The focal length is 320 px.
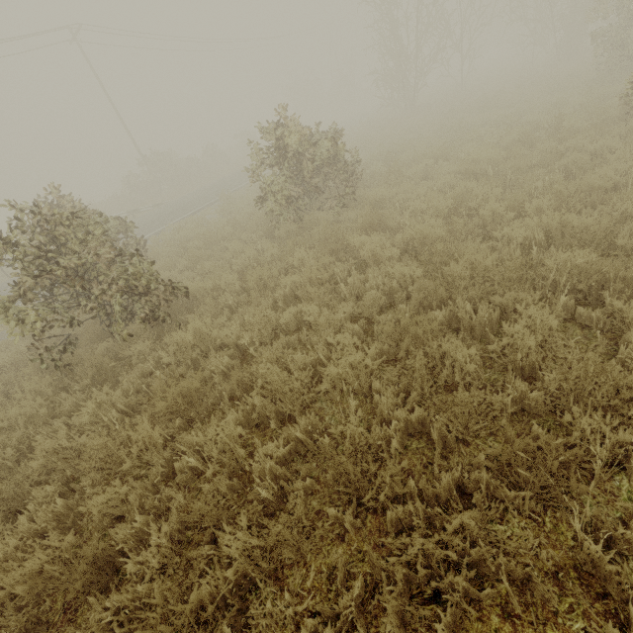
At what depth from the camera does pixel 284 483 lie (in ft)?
9.47

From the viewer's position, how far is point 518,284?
3932mm

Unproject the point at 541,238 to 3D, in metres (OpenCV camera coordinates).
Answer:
(3.36, -1.16, 4.72)

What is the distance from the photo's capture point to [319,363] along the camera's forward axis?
4.17m

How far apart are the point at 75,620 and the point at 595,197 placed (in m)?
8.52

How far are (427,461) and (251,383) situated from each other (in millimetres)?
2170

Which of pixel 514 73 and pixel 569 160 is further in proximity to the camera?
pixel 514 73

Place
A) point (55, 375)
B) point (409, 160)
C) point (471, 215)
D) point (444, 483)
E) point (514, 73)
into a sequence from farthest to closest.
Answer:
point (514, 73), point (409, 160), point (471, 215), point (55, 375), point (444, 483)

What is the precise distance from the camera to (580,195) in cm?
534

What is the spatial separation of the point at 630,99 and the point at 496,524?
10142 mm

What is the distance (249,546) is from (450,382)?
2.49m

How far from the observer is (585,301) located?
378 cm

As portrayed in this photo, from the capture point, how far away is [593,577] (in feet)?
6.62

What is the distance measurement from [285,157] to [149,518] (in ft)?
26.4

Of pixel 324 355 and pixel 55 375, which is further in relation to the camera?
pixel 55 375

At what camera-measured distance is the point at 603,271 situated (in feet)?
11.6

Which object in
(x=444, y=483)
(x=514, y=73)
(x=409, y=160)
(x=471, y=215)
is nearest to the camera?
(x=444, y=483)

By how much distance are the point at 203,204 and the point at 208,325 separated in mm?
14077

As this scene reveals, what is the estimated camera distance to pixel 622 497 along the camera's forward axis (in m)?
2.30

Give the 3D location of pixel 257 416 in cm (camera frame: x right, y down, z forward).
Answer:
(-70, 119, 374)

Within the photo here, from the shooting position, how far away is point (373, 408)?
3.56 m

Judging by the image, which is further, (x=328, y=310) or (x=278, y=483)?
(x=328, y=310)

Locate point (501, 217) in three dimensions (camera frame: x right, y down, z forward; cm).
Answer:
(346, -185, 591)
